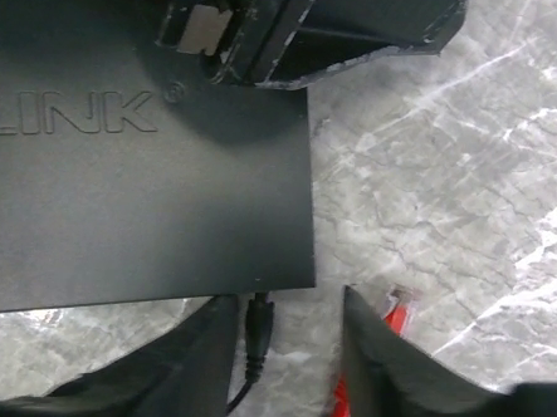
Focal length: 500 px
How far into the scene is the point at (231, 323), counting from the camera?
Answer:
About 5.3 in.
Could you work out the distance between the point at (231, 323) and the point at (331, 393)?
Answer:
About 2.1 in.
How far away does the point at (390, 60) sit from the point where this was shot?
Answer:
About 6.6 in.
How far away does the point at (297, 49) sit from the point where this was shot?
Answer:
About 4.1 in.
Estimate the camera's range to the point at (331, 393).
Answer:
About 6.5 in.
